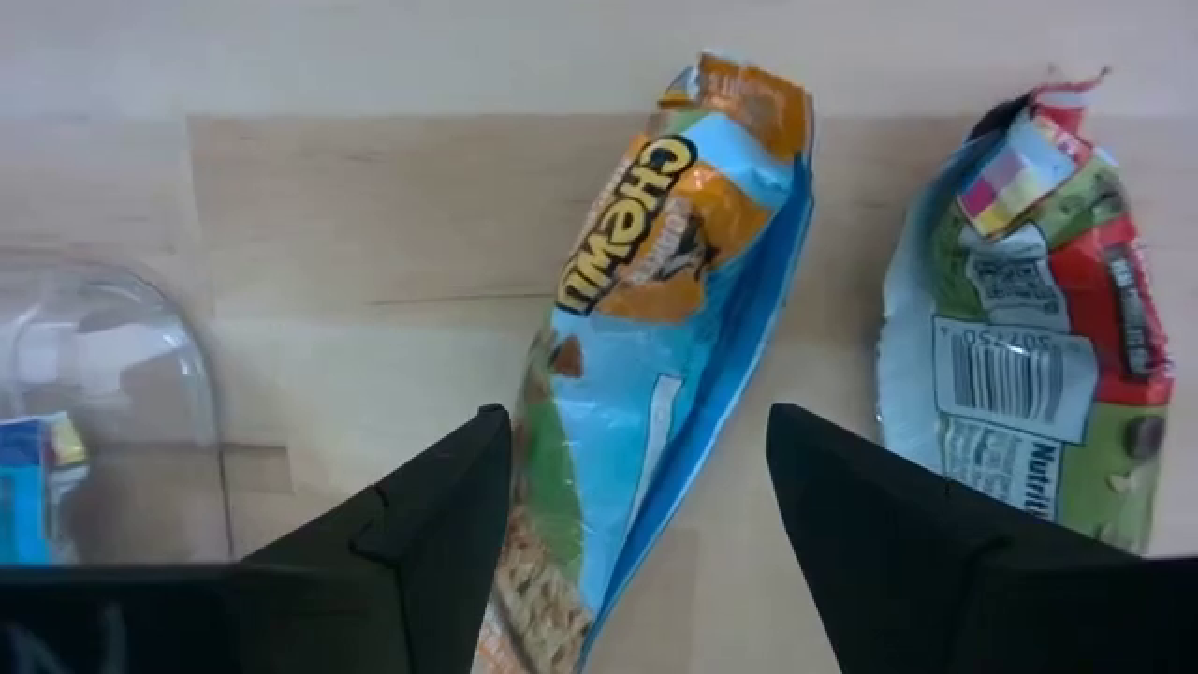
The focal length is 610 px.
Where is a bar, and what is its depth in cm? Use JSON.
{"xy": [656, 337], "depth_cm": 10.6}
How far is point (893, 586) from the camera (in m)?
0.07
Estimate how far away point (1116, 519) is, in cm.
9.6
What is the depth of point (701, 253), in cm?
9.8
